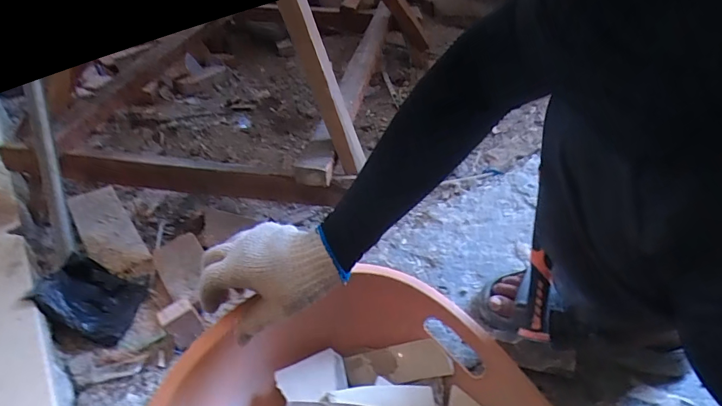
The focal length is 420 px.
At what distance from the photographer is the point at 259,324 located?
0.433 m

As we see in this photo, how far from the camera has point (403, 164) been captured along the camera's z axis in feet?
1.429

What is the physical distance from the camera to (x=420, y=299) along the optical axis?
534 millimetres

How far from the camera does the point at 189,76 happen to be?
146.3 cm

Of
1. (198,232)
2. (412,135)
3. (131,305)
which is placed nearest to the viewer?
(412,135)

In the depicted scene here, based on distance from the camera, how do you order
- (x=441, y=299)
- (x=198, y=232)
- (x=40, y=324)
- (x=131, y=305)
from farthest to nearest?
(x=198, y=232)
(x=131, y=305)
(x=40, y=324)
(x=441, y=299)

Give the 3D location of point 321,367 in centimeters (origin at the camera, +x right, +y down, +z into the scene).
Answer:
(-5.0, 20.5, 52.7)

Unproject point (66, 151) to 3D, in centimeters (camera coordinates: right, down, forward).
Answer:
(-56.9, -9.9, 81.7)

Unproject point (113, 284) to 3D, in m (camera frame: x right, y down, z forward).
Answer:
(-0.475, 0.155, 0.811)

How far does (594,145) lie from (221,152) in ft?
3.480

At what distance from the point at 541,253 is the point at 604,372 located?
178 millimetres

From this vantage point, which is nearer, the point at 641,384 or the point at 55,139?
the point at 641,384

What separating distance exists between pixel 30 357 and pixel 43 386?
6.4 centimetres

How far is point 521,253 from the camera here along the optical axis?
0.722 meters

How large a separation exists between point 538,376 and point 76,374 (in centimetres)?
72.7

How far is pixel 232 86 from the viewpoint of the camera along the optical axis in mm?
1461

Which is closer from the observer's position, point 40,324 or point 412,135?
point 412,135

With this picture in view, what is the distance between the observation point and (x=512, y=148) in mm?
1090

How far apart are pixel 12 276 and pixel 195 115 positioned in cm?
70.7

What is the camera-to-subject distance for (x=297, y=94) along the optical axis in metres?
1.371

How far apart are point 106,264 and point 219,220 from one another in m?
0.237

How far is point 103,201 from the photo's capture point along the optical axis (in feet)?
3.351
